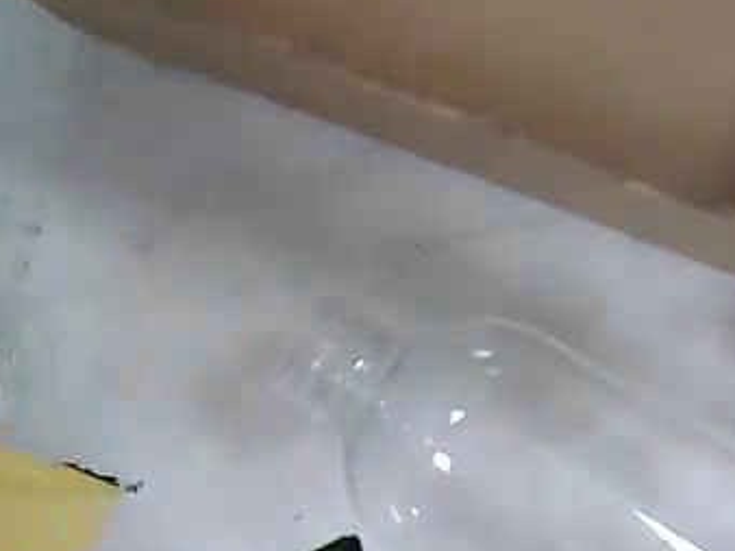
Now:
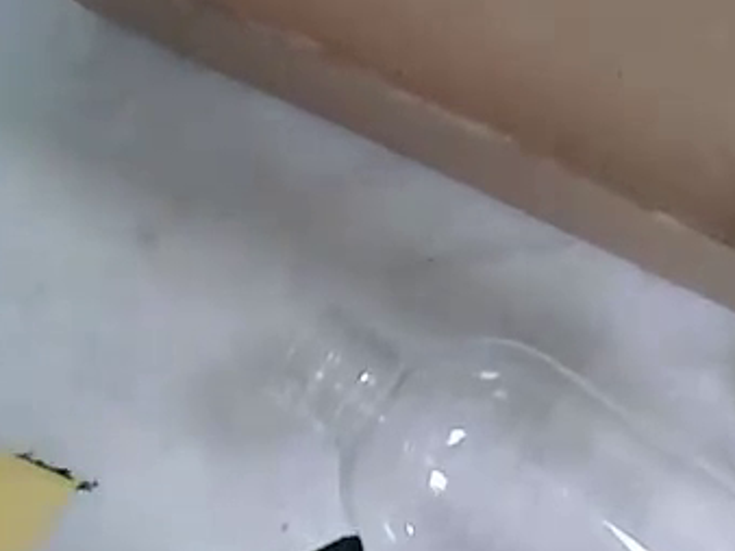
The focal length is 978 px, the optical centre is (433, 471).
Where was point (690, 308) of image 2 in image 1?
[681, 273]
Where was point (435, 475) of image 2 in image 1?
[439, 456]
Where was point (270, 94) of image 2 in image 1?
[251, 93]
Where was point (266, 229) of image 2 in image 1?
[257, 227]
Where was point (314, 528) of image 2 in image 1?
[323, 516]
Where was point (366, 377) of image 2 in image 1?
[360, 364]
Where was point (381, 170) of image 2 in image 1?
[365, 160]
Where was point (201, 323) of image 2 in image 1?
[200, 324]
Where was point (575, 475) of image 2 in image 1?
[578, 448]
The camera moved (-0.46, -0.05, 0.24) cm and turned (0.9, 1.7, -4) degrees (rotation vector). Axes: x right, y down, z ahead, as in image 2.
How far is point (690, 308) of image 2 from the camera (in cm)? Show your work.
Same point in image 1: (681, 273)
Lens distortion: small
Corrected for the turn = (681, 273) rotated by (-0.9, -1.7, 4) degrees = (662, 307)
Disparity in x = 662 − 690 = -28 px
Pixels from centre = 662 − 433 = 229 px
Depth = (focal length × move right − pixels from centre × move ahead) / disparity = (978 × (-0.46) − 229 × 0.24) / (-28) = (-449.88 − 54.96) / (-28) = -504.84 / (-28) = 18.0 cm
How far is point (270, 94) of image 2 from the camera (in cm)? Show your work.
Same point in image 1: (251, 93)
Lens distortion: small
Corrected for the turn = (251, 93) rotated by (-0.9, -1.7, 4) degrees = (248, 96)
Disparity in x = 248 − 270 = -22 px
Pixels from centre = 248 − 433 = -185 px
Depth = (focal length × move right − pixels from centre × move ahead) / disparity = (978 × (-0.46) − (-185) × 0.24) / (-22) = (-449.88 − (-44.4)) / (-22) = -405.48 / (-22) = 18.4 cm
